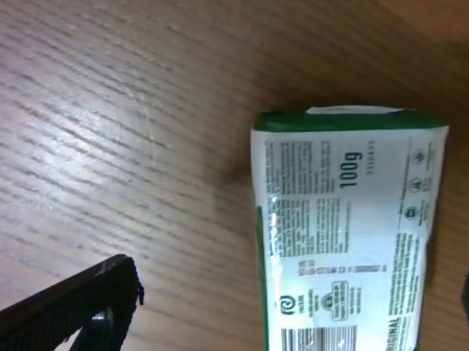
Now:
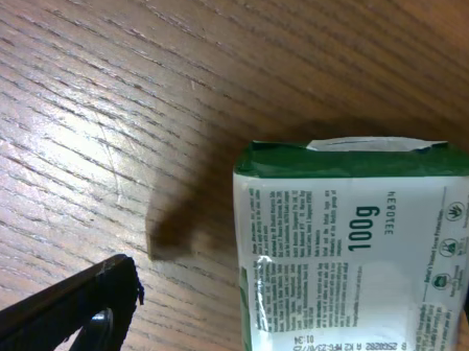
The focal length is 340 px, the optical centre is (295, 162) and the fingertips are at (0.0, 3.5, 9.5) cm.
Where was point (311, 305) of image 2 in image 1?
[312, 234]
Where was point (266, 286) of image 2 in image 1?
[278, 219]
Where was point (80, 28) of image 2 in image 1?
[126, 23]
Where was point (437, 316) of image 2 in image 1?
[409, 242]
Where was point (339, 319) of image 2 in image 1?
[334, 246]
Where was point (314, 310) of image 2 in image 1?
[314, 239]
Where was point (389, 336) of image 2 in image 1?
[373, 260]
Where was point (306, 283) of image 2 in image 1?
[307, 216]
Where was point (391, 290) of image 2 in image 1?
[373, 221]
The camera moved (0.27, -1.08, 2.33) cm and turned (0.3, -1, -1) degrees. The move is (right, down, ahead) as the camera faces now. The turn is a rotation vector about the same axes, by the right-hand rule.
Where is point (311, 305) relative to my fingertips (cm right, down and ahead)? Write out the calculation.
In image 1: (312, 234)
Lens distortion: small
Corrected for the turn = (312, 234) rotated by (-0.3, 1, 1) degrees = (317, 236)
Disparity in y = 236 − 305 = -69 px
Pixels from centre = 236 − 162 = 74 px
Depth = (focal length × move down − pixels from centre × move ahead) ÷ disparity = (340 × (-1.08) − 74 × 2.33) ÷ (-69) = (-367.2 − 172.42) ÷ (-69) = -539.62 ÷ (-69) = 7.8 cm
Right of the camera = (x − centre x) × depth ÷ focal length = (311 − 295) × 7.8 ÷ 340 = 0.4 cm
Down from the camera = (y − centre y) × depth ÷ focal length = (305 − 162) × 7.8 ÷ 340 = 3.3 cm
Offset = (right, down, depth) − fingertips = (0.4, 3.3, 7.8) − (0.0, 3.5, 9.5) = (0.4, -0.2, -1.7) cm
Is that point where the fingertips would close? yes
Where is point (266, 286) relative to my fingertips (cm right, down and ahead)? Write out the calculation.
In image 1: (278, 219)
Lens distortion: small
Corrected for the turn = (278, 219) rotated by (-0.3, 1, 1) degrees = (283, 221)
Disparity in y = 221 − 286 = -65 px
Pixels from centre = 221 − 162 = 59 px
Depth = (focal length × move down − pixels from centre × move ahead) ÷ disparity = (340 × (-1.08) − 59 × 2.33) ÷ (-65) = (-367.2 − 137.47) ÷ (-65) = -504.67 ÷ (-65) = 7.8 cm
Right of the camera = (x − centre x) × depth ÷ focal length = (266 − 295) × 7.8 ÷ 340 = -0.7 cm
Down from the camera = (y − centre y) × depth ÷ focal length = (286 − 162) × 7.8 ÷ 340 = 2.8 cm
Offset = (right, down, depth) − fingertips = (-0.7, 2.8, 7.8) − (0.0, 3.5, 9.5) = (-0.7, -0.7, -1.7) cm
Is that point where the fingertips would close? maybe
